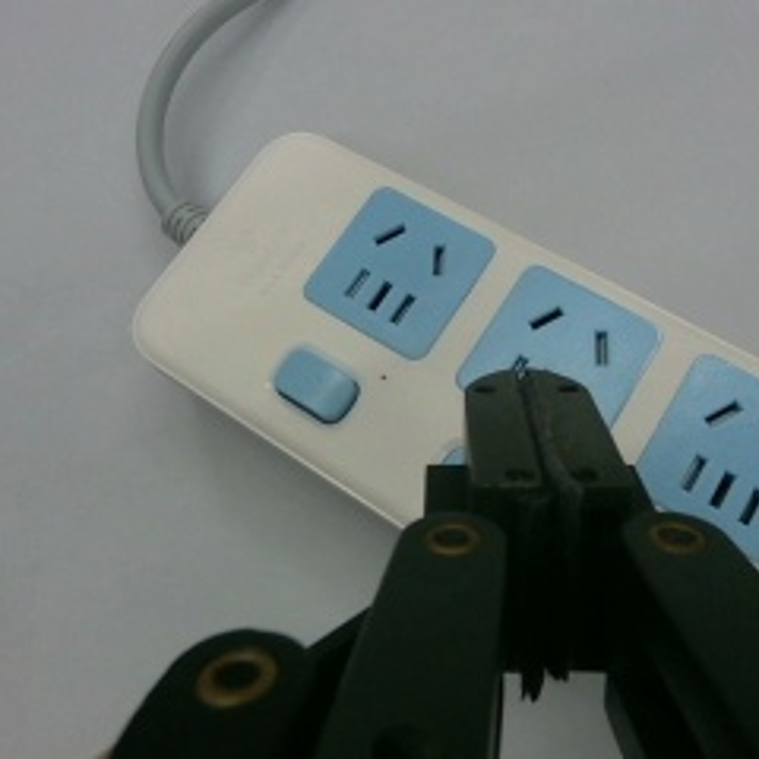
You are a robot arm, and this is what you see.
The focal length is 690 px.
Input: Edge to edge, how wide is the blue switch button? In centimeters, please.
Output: Looks like 1.2 centimeters.
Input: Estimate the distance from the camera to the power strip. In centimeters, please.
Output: Around 15.8 centimeters.
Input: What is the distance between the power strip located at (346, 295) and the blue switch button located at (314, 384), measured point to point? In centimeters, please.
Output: Just about 2.3 centimeters.
